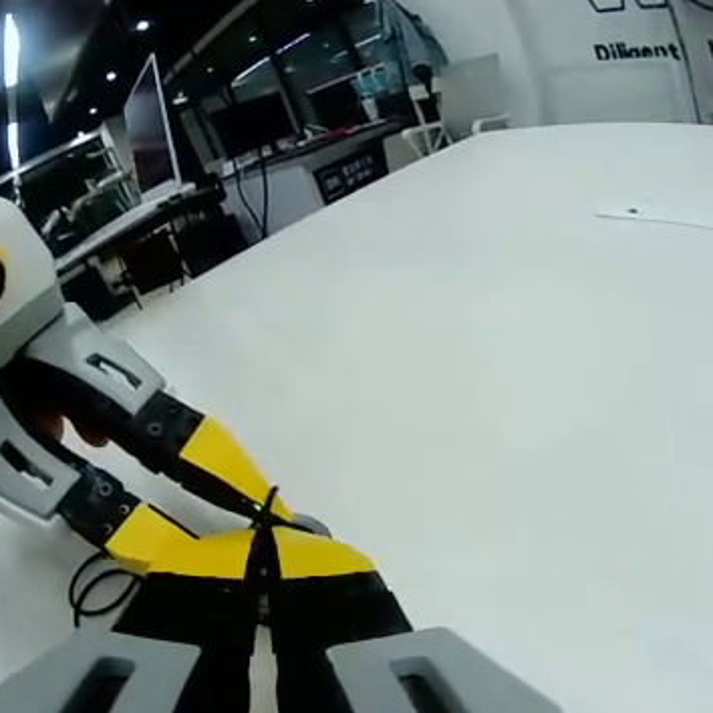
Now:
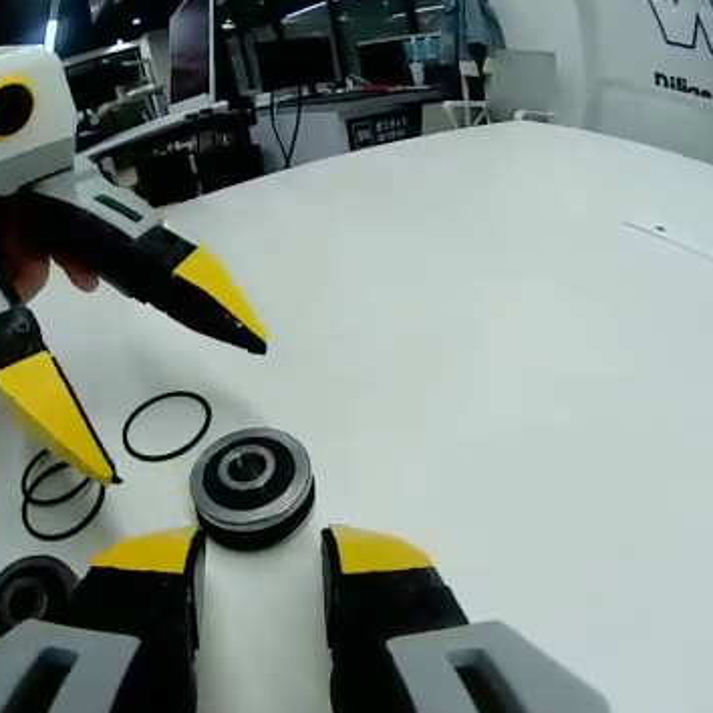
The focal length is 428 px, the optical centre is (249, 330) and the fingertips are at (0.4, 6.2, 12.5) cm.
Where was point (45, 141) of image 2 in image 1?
[26, 301]
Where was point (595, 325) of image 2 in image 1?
[584, 333]
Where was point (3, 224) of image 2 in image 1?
[12, 382]
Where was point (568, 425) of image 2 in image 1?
[574, 441]
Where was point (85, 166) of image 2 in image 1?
[74, 314]
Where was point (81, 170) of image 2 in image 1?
[71, 321]
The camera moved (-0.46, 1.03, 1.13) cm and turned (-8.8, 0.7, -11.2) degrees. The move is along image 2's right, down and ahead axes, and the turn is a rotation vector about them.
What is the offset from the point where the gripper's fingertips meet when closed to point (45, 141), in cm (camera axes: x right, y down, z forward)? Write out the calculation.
Match in image 1: (26, 301)
Lens distortion: too large to triangulate
Depth by eye ≈ 15.6 cm
Right of the camera ≈ -8.8 cm
Down from the camera ≈ -8.1 cm
From the fingertips = (right, down, depth) - fingertips = (-8.8, -8.1, 15.6) - (0.4, 6.2, 12.5) = (-9.2, -14.3, 3.1) cm
Would closing now pinch that exact spot? no
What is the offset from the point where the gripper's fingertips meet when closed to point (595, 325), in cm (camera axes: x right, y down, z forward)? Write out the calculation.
Match in image 1: (584, 333)
Lens distortion: too large to triangulate
Depth by eye ≈ 17.6 cm
Right of the camera ≈ 18.7 cm
Down from the camera ≈ -0.3 cm
From the fingertips = (right, down, depth) - fingertips = (18.7, -0.3, 17.6) - (0.4, 6.2, 12.5) = (18.3, -6.5, 5.1) cm
Would closing now pinch that exact spot? no
